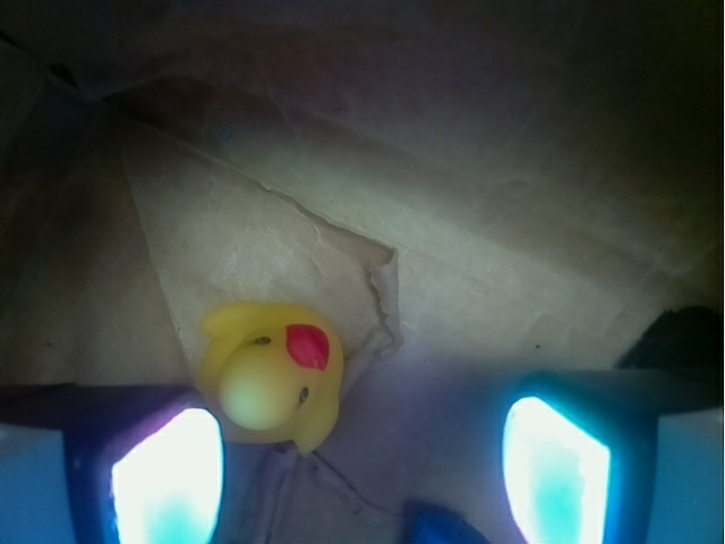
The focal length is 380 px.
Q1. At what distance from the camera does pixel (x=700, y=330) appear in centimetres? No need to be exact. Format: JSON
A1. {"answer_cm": 9}

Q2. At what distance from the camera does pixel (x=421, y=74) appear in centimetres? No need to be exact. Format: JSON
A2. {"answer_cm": 8}

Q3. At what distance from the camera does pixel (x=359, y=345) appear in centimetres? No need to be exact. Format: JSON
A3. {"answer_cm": 9}

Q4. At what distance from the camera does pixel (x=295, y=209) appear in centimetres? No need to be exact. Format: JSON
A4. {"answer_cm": 10}

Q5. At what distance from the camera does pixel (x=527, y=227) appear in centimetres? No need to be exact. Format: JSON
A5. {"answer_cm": 9}

